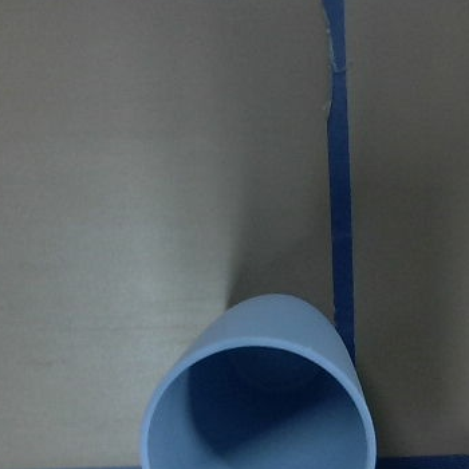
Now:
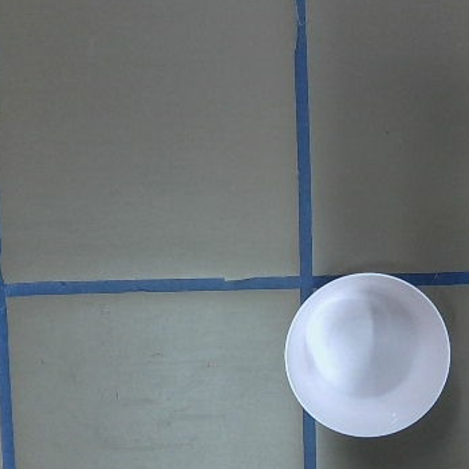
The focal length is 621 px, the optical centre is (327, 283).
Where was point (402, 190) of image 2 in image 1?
out of view
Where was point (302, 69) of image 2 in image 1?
[340, 145]
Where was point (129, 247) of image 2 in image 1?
[76, 422]
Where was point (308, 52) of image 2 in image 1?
[351, 118]
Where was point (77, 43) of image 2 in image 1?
out of view
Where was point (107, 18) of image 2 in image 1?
[7, 62]
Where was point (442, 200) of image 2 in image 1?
out of view
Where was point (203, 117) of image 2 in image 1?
[179, 225]
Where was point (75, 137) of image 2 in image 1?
out of view
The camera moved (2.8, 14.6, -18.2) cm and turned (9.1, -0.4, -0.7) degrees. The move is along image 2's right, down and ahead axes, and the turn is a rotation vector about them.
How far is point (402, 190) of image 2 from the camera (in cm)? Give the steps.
Match in image 1: out of view, so can't triangulate
Depth by eye ≈ 48.1 cm
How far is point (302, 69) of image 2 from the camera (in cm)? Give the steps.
Match in image 1: (340, 145)
Lens distortion: small
With the camera's turn undone = (340, 145) rotated by (-9.1, 0.4, 0.7) degrees = (345, 246)
Parallax in y = 246 − 69 = 177 px
Pixels from centre = 246 − 283 = -37 px
Depth = (focal length × move down − pixels from centre × move ahead) / parallax = (621 × 14.6 − (-37) × (-18.2)) / 177 = (9066.6 − 673.4) / 177 = 8393.2 / 177 = 47.4 cm
